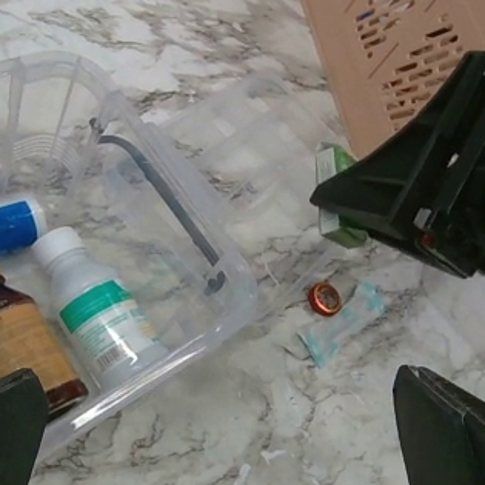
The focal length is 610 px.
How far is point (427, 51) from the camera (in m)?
0.48
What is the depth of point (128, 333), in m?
0.33
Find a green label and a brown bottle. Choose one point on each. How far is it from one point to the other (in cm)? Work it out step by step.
Green label: at (107, 296), depth ≈ 33.5 cm
Brown bottle: at (3, 334), depth ≈ 30.3 cm
Gap in the image plane ≈ 4.9 cm
Depth gap = 33.5 − 30.3 = 3.2 cm
Total distance = √(gap in the image plane² + depth gap²) = √(4.9² + 3.2²) = 5.9 cm
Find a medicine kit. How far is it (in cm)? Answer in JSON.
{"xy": [151, 239], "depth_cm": 42.0}
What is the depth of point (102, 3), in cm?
49.4
